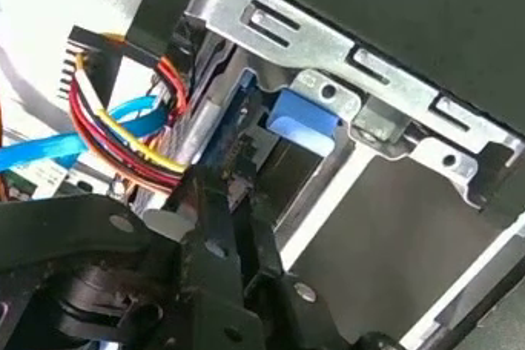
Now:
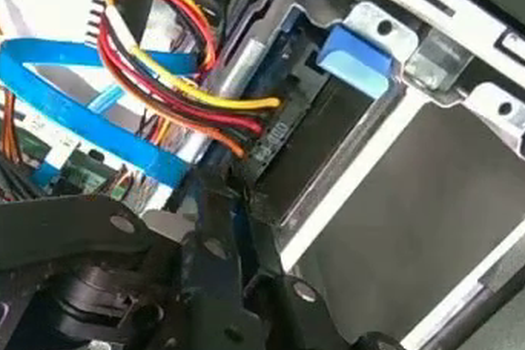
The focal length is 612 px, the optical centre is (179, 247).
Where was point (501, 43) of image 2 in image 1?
[435, 106]
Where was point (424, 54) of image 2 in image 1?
[372, 109]
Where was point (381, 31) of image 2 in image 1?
[325, 94]
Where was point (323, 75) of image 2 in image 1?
[274, 136]
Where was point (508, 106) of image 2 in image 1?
[452, 158]
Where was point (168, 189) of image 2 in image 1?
hidden
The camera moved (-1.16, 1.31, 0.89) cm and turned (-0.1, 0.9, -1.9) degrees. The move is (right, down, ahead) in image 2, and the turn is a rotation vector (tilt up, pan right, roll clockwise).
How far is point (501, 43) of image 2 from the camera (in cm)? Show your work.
Match in image 1: (435, 106)
Lens distortion: small
With the camera's turn undone = (435, 106) rotated by (0.1, -0.9, 1.9) degrees = (428, 114)
Parallax in x = 428 - 501 = -73 px
Pixels from centre = 428 - 179 = 249 px
Depth = (focal length · move right - pixels from centre · move ahead) / parallax = (612 · (-1.16) - 249 · 0.89) / (-73) = (-709.92 - 221.61) / (-73) = -931.53 / (-73) = 12.8 cm
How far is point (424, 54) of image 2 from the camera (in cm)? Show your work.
Match in image 1: (372, 109)
Lens distortion: small
With the camera's turn undone = (372, 109) rotated by (0.1, -0.9, 1.9) degrees = (366, 115)
Parallax in y = 115 - 54 = 61 px
Pixels from centre = 115 - 247 = -132 px
Depth = (focal length · move down - pixels from centre · move ahead) / parallax = (612 · 1.31 - (-132) · 0.89) / 61 = (801.72 - (-117.48)) / 61 = 919.2 / 61 = 15.1 cm
